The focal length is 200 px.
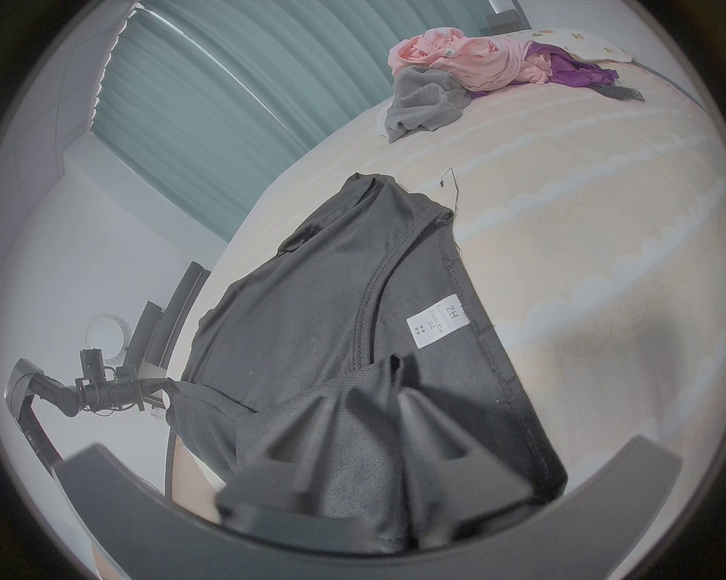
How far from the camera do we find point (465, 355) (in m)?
0.086

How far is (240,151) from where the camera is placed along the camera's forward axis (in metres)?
1.289

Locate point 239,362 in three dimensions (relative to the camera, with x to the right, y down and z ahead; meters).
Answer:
(-0.150, 0.089, 0.205)

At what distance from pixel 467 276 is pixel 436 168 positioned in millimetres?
140

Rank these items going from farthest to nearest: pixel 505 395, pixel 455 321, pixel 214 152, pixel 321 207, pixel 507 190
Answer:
pixel 214 152 > pixel 321 207 > pixel 507 190 > pixel 455 321 > pixel 505 395

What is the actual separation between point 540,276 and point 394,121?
32.9 centimetres

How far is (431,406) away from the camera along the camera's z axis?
6.8 cm

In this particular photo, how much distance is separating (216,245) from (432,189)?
2.701 meters

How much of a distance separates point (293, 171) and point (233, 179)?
1225 millimetres

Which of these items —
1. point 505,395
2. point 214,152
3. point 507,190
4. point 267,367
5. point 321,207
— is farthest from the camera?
point 214,152

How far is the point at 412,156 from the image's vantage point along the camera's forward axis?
21.9 cm

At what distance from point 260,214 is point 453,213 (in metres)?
0.767

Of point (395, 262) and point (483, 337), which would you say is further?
point (395, 262)

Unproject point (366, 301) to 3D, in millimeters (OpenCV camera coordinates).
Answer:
(2, 8, 135)

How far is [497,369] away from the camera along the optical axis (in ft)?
0.244

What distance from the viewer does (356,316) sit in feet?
0.436

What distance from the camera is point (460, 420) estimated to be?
0.072 meters

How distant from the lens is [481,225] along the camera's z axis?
0.389 ft

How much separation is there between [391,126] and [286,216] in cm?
28.3

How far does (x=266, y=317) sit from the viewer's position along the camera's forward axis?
0.708ft

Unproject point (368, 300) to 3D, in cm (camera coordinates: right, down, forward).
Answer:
(0.4, 0.7, 13.5)

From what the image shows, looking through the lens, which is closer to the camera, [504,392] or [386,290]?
[504,392]

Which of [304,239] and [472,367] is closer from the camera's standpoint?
[472,367]
